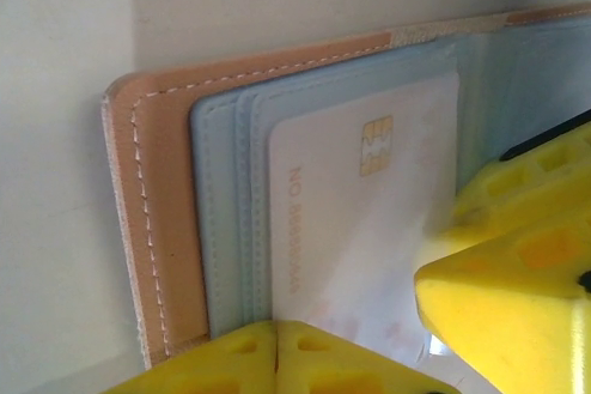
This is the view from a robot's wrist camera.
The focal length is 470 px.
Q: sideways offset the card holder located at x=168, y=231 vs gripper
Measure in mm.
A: Left: 19 mm
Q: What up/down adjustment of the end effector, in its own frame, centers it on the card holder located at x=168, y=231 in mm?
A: Up: 28 mm
